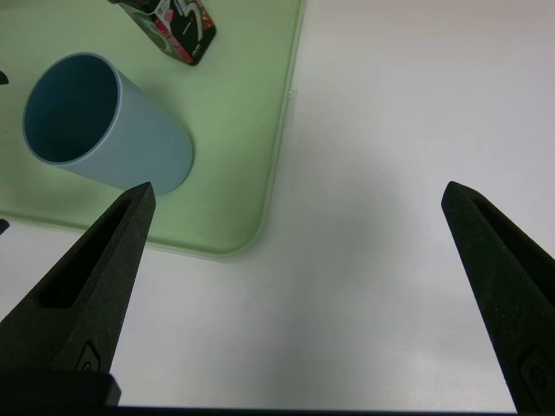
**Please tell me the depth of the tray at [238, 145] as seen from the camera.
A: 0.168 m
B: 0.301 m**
B

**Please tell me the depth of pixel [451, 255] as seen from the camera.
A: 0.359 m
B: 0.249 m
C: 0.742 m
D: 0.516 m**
B

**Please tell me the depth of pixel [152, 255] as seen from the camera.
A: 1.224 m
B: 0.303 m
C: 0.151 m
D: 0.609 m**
B

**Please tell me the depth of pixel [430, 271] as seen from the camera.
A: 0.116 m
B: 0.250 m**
B

